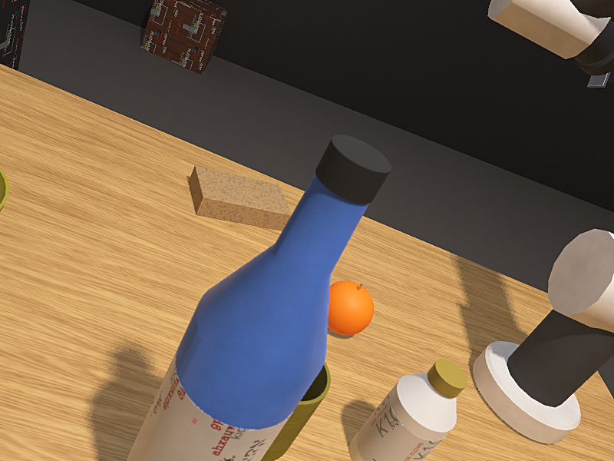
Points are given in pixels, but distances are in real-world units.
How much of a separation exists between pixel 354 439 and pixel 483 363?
0.782 ft

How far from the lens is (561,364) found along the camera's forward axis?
0.606 metres

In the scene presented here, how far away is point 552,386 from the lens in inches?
24.38

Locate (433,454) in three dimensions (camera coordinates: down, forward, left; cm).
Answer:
(22.3, 54.3, -12.6)

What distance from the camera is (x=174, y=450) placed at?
0.992 feet

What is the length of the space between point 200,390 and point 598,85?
69.1cm

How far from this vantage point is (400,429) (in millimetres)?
449

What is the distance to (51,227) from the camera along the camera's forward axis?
0.563 metres

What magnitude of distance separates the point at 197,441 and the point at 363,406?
293mm

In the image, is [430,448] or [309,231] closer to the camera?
[309,231]

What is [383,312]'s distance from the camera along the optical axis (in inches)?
27.76

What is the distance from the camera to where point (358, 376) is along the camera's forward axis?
58.6 cm

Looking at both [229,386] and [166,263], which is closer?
[229,386]

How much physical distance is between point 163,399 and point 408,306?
19.23 inches

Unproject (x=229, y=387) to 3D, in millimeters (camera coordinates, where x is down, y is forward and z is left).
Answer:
(78, 270, 38)

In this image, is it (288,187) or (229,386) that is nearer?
(229,386)

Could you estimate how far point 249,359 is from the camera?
26.3cm
